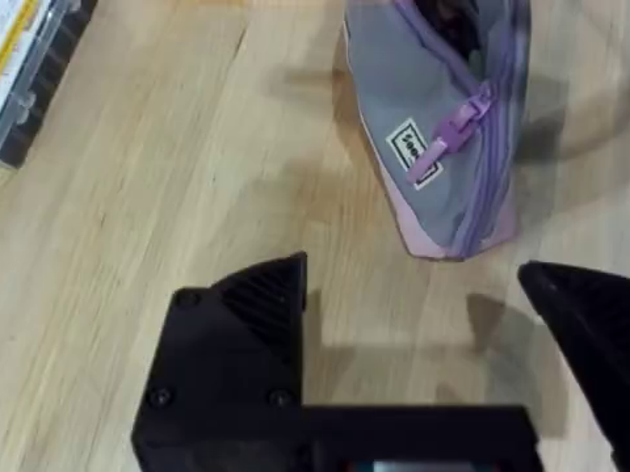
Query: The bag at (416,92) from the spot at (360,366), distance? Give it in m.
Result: Close to 0.171 m.
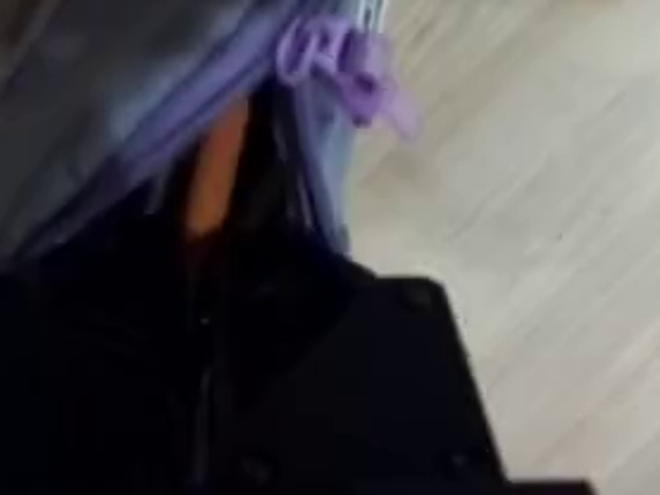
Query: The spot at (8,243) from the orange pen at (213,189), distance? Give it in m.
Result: Close to 0.044 m.
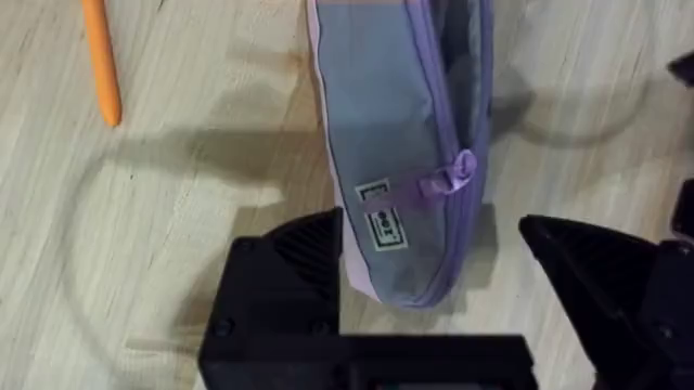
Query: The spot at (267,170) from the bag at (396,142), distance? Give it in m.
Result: Close to 0.097 m.
